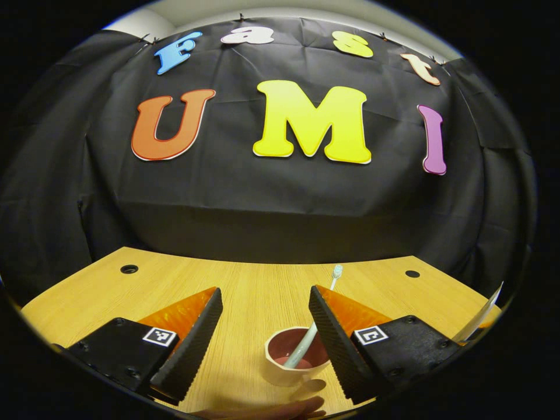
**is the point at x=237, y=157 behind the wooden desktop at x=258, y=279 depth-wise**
Yes.

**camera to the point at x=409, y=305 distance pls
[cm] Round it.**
28 cm.

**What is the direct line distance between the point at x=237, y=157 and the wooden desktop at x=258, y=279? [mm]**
357 mm.

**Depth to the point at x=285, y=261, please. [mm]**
515 mm.

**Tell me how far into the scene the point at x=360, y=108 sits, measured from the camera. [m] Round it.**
0.47 m.

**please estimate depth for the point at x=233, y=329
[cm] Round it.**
23 cm.

